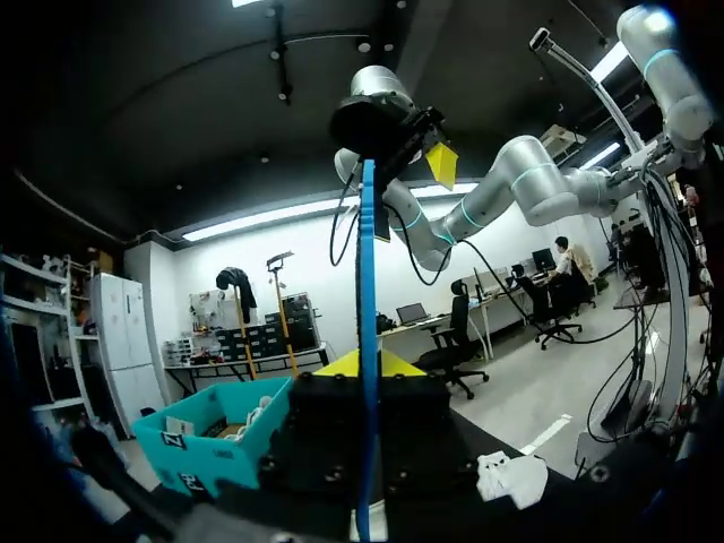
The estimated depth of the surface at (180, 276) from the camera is 294.8 centimeters.
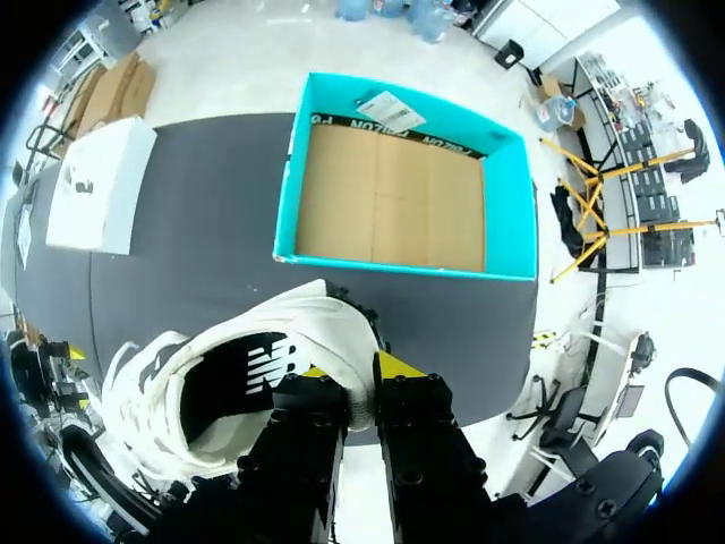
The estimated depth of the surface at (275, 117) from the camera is 40.4 centimeters.
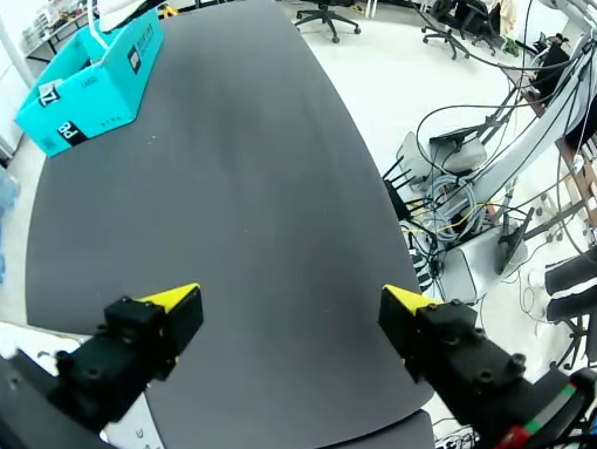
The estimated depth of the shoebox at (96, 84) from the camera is 26.2 centimeters.
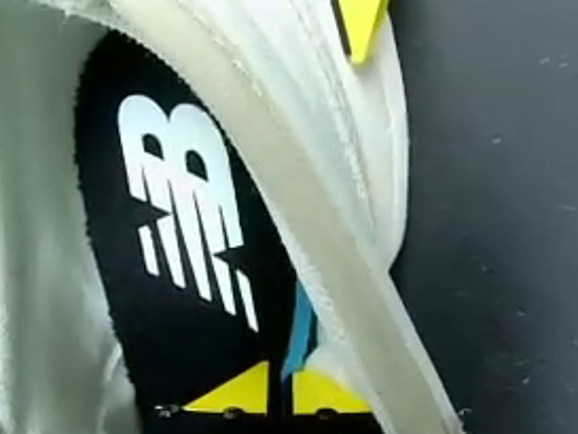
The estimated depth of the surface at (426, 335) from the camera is 12.7 centimeters.
